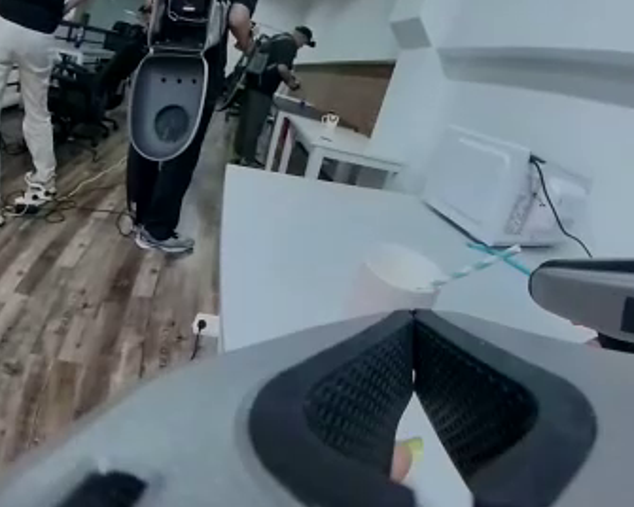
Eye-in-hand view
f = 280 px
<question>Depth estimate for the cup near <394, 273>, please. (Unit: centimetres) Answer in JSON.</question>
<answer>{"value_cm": 26.0}</answer>
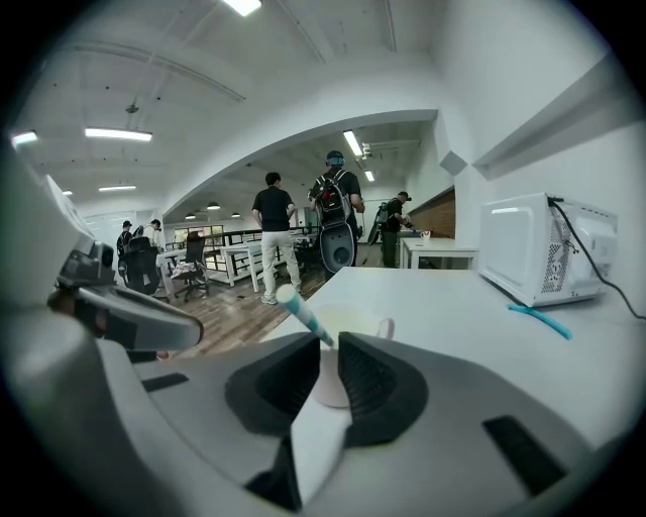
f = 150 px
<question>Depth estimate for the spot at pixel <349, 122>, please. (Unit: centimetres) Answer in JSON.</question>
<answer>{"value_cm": 137.7}</answer>
